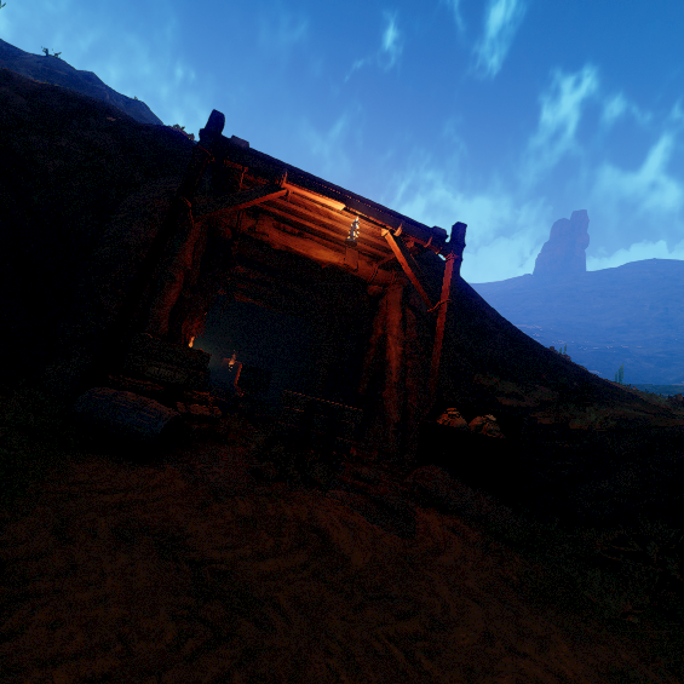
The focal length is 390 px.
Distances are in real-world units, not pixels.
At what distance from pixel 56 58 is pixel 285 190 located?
37.7 m

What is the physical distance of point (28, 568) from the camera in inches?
80.2

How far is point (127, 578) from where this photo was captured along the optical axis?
2.22 m

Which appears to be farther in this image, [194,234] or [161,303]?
[194,234]

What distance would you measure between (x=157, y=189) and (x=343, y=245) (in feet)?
13.5

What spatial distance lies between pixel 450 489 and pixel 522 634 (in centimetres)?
259

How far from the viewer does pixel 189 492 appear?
3641mm

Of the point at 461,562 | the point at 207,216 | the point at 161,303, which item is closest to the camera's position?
the point at 461,562

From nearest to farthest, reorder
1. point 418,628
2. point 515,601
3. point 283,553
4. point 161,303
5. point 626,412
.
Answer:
point 418,628 < point 283,553 < point 515,601 < point 161,303 < point 626,412

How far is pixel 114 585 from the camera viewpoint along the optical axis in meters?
2.10

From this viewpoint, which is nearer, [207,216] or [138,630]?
[138,630]

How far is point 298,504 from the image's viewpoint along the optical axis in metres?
3.90

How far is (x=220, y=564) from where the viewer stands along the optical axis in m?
2.60

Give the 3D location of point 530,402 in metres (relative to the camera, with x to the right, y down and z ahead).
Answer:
(4.02, 1.29, 8.26)

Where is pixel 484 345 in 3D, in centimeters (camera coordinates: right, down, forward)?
(387, 10, 1058)

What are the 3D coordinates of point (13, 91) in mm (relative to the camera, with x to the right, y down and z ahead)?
(-8409, -6411, 10116)

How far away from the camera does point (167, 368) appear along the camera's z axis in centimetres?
554

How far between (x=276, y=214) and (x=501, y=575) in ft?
24.8

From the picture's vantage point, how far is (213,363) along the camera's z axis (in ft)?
85.0

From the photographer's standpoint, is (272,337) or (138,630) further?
(272,337)

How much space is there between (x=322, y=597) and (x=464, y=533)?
262cm

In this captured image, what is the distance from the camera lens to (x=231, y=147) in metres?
6.26

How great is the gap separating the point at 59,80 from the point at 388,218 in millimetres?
35835
